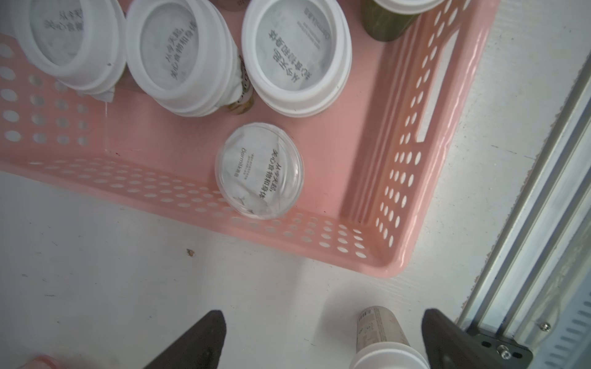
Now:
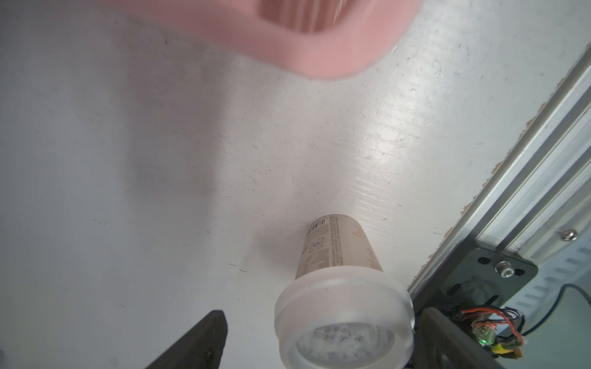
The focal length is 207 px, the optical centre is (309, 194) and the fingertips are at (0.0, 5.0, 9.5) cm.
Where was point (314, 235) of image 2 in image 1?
[365, 321]
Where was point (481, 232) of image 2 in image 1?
[480, 321]
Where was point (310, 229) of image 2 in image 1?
[361, 316]
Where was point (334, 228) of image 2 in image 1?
[377, 316]
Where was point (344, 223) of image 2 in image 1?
[384, 313]
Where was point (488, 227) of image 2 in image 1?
[484, 317]
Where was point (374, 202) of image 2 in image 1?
[402, 299]
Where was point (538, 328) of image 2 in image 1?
out of view
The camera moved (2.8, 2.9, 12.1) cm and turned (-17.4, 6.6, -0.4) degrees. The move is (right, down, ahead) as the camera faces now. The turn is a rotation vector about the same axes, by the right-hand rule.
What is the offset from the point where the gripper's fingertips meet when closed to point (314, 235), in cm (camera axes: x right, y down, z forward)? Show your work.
Match in image 1: (365, 321)
Lens distortion: small
Without the rotation = (365, 321) rotated by (17.4, -6.6, 0.4) degrees = (334, 245)
Shift in x = 334 - 314 = 20 px
Pixels from centre = 334 - 309 = 25 px
Depth = (focal length × move right - pixels from centre × move ahead) / shift = (207 × 2.8 - 25 × 12.1) / 20 = (579.6 - 302.5) / 20 = 277.1 / 20 = 13.9 cm
Right of the camera ≈ 0.3 cm
Down from the camera ≈ 2.6 cm
Offset = (right, down, depth) - fingertips = (0.3, 2.6, 13.9) - (0.0, 5.0, 9.5) = (0.3, -2.4, 4.4) cm
Would closing now pinch that exact spot? no
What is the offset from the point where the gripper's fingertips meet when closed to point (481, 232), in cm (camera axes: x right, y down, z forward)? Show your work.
Match in image 1: (480, 321)
Lens distortion: small
Without the rotation = (480, 321) rotated by (17.4, -6.6, 0.4) degrees = (426, 241)
Shift in x = 426 - 481 = -55 px
Pixels from centre = 426 - 309 = 117 px
Depth = (focal length × move right - pixels from centre × move ahead) / shift = (207 × 2.8 - 117 × 12.1) / (-55) = (579.6 - 1415.7) / (-55) = -836.1 / (-55) = 15.2 cm
Right of the camera ≈ 12.6 cm
Down from the camera ≈ 2.6 cm
Offset = (right, down, depth) - fingertips = (12.6, 2.6, 15.2) - (0.0, 5.0, 9.5) = (12.6, -2.4, 5.7) cm
Would closing now pinch that exact spot? no
